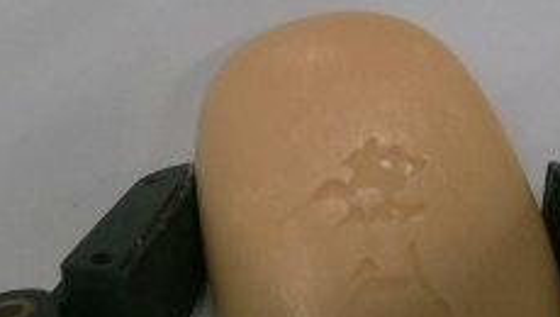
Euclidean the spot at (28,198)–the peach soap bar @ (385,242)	7.7 cm
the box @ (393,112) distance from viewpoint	No box in view
